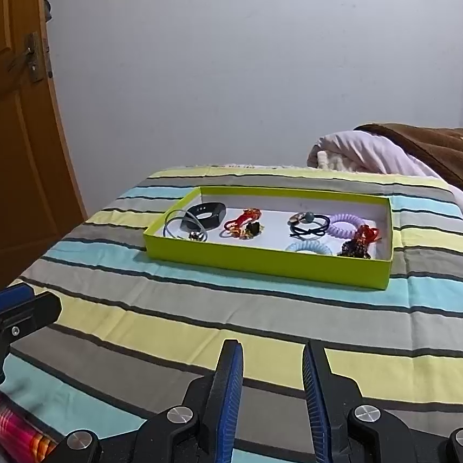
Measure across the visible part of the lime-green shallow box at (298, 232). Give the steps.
Actual size ≈ 29.3 cm
Endpoints: (161, 215), (392, 244)
Size in pixels = √((392 − 161)² + (244 − 215)²) = 233 px
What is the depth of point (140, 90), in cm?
120.7
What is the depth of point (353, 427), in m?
0.075
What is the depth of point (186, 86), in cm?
125.0
